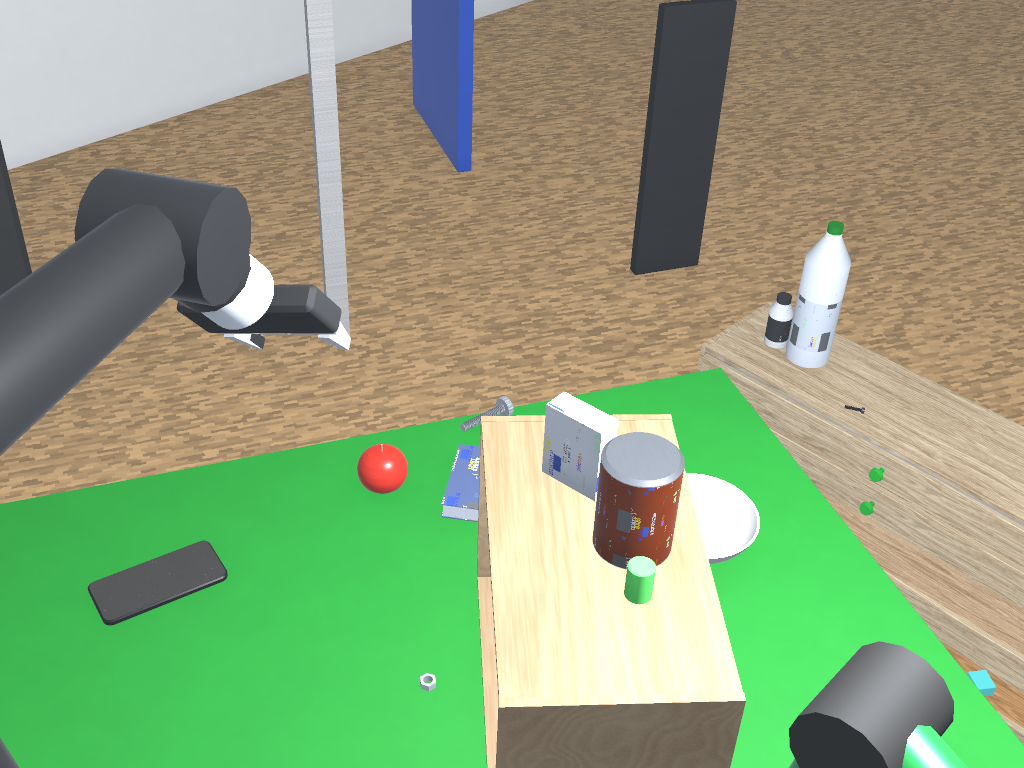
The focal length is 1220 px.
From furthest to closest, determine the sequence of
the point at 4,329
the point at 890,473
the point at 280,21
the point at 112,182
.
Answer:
1. the point at 280,21
2. the point at 890,473
3. the point at 112,182
4. the point at 4,329

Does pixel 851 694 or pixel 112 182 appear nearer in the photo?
pixel 851 694

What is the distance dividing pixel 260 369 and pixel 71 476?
0.565m

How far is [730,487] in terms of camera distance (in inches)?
59.62

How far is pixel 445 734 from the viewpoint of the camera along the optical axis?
125.4 centimetres

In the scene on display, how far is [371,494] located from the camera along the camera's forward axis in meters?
1.539

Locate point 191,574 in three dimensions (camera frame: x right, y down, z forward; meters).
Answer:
(-0.371, 0.221, 1.408)

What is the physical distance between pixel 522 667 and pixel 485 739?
266 mm

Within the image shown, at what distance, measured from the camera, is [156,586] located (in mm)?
1391

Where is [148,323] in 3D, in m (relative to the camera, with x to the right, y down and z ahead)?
(-0.988, -0.164, 3.305)

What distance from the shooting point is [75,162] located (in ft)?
13.217

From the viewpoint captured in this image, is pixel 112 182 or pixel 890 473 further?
pixel 890 473

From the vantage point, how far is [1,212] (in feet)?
8.877

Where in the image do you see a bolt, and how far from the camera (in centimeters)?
(500, 409), 165.9 centimeters

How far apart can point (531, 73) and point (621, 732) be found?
4.023 metres

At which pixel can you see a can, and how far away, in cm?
[637,498], 105.5 cm

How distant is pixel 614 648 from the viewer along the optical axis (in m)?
1.040

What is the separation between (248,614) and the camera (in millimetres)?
1374

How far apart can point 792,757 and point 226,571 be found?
0.663 meters
